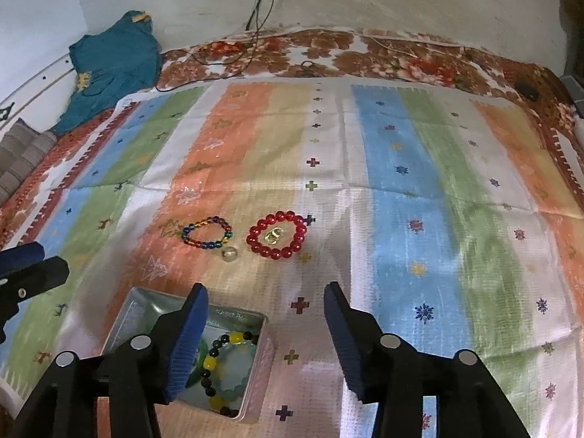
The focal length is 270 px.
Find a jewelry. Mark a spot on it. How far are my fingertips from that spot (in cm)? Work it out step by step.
Where the fingertips would meet: pixel (272, 299), depth ~ 12.9 cm
Jewelry: pixel (282, 216), depth ~ 35.4 cm
Forward = object depth - fingertip depth = 35.4 - 12.9 = 22.5 cm
Right of the fingertips ~ 1.4 cm
Down from the fingertips ~ -4.8 cm
Straight-line distance = sqrt(forward**2 + right**2 + down**2) = sqrt(22.5**2 + 1.4**2 + (-4.8)**2) = 23.0 cm
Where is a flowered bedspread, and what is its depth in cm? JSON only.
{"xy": [439, 204], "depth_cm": 33.2}
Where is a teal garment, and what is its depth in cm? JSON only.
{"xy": [117, 62], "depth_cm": 77.1}
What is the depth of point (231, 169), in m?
0.43
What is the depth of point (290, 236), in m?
0.34
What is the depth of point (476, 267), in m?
0.27
